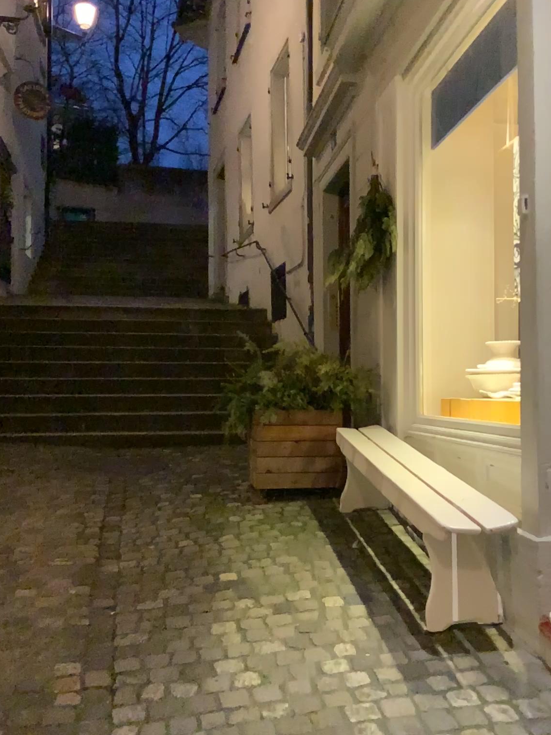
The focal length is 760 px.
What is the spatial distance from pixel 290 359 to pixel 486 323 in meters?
1.18

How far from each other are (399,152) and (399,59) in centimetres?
50

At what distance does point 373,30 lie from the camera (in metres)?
4.43

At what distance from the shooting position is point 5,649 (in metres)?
2.68

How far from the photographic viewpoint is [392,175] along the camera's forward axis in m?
4.34

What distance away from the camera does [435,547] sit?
8.99 ft

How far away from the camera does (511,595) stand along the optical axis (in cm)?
263

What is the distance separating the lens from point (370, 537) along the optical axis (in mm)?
3757

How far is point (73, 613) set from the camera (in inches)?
118

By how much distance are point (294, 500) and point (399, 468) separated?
1.18m

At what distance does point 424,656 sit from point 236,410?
2.42 metres

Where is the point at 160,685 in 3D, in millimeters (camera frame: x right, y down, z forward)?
(-367, 1015, 2421)

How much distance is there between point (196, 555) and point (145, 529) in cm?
52

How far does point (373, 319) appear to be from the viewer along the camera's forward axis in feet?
15.1

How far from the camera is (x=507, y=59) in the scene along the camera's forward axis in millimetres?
3320

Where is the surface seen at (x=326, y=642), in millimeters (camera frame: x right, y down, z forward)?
(181, 967, 2663)

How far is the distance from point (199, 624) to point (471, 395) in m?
2.10

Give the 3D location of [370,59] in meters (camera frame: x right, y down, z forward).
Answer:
(0.57, -1.84, 4.56)
